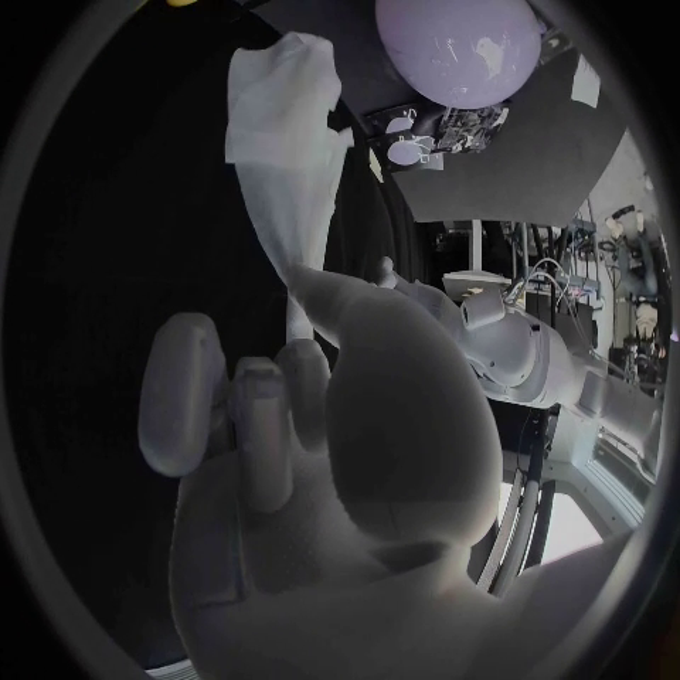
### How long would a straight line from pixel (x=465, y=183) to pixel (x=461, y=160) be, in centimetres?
8.6 cm.

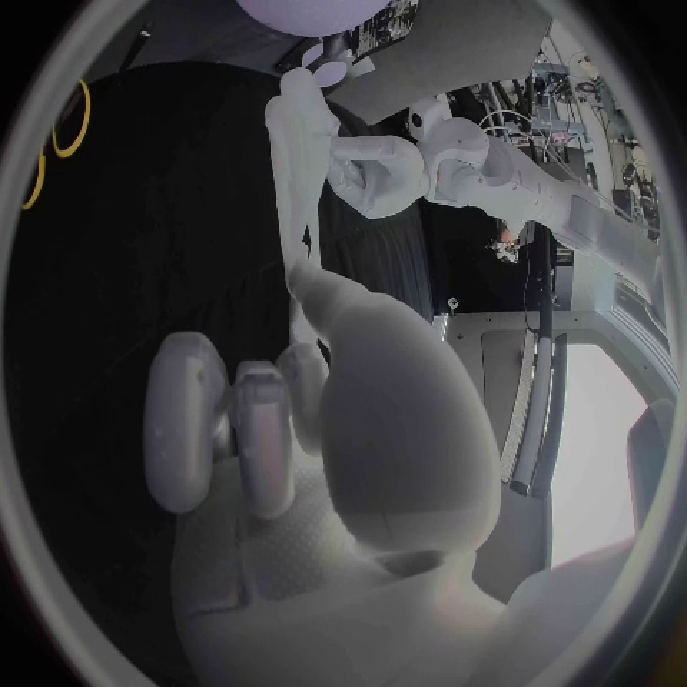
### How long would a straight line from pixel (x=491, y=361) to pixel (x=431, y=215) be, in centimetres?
163.2 cm.

